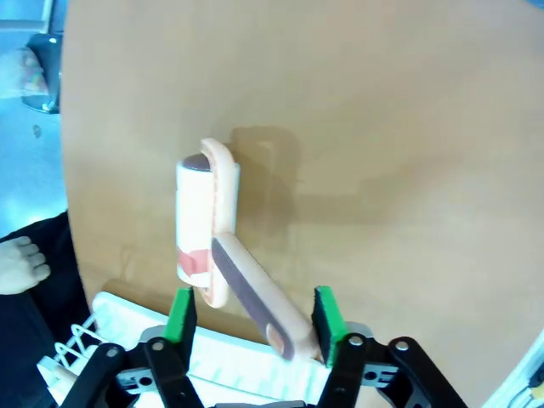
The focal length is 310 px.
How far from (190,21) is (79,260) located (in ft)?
1.050

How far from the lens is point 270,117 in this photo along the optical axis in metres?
0.231

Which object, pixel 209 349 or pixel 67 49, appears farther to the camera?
pixel 209 349

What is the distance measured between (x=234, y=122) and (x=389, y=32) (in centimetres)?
13.9

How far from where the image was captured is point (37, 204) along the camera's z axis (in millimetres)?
1435

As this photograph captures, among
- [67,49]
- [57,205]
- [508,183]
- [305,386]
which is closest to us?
[508,183]

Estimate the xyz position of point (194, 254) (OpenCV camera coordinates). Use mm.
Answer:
(-60, 34, 229)

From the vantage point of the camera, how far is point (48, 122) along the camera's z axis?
3.878 ft

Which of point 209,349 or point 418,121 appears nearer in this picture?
point 418,121

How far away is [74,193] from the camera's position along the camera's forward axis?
0.312 meters

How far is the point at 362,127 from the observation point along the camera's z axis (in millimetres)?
213

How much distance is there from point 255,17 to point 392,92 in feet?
0.381

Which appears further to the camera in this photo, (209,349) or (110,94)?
(209,349)

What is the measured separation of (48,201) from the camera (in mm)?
1383

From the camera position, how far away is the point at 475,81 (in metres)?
0.172

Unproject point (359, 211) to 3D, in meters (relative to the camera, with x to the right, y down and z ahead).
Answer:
(0.070, 0.001, 0.240)

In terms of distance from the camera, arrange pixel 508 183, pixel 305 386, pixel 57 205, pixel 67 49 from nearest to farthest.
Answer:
1. pixel 508 183
2. pixel 67 49
3. pixel 305 386
4. pixel 57 205

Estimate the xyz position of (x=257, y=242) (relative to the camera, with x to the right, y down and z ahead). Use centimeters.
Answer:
(-1.4, 3.0, 28.0)

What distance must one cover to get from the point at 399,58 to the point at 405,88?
2.3 cm

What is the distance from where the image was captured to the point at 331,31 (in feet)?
0.629

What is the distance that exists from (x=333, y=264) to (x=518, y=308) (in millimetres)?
203

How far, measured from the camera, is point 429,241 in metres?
0.231

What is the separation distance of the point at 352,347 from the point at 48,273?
0.552m
